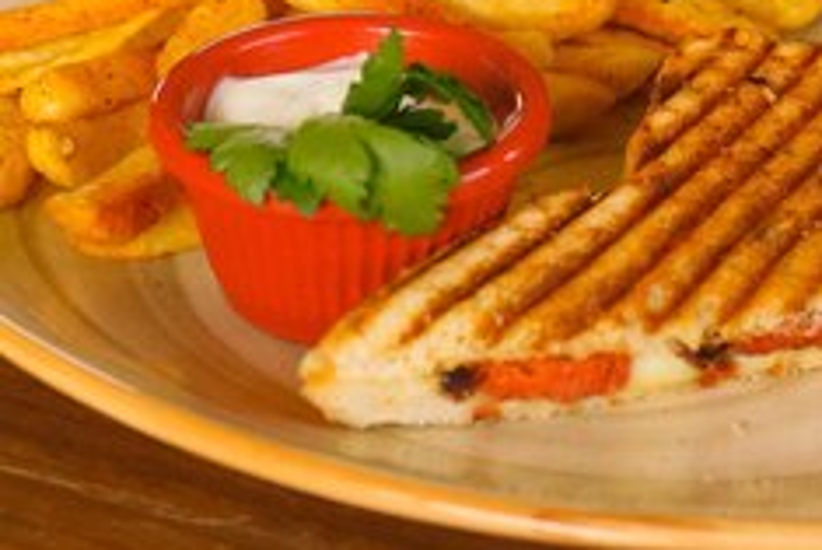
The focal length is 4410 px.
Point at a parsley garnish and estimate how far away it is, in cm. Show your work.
Location: (362, 148)
Endpoints: (218, 169), (494, 124)
Apparent span = √((494 − 218)² + (169 − 124)²) = 280 px
True span ≈ 4.5 cm
Distance from the camera = focal length × true span / apparent span = 4410 × 4.5 / 280 = 70.9 cm
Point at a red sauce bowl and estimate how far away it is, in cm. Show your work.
Location: (334, 239)
Endpoints: (201, 229), (540, 75)
Apparent span = √((540 − 201)² + (229 − 75)²) = 372 px
True span ≈ 6.1 cm
Distance from the camera = focal length × true span / apparent span = 4410 × 6.1 / 372 = 72.3 cm
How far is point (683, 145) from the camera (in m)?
0.753
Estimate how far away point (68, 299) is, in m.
0.727
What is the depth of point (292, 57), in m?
0.763
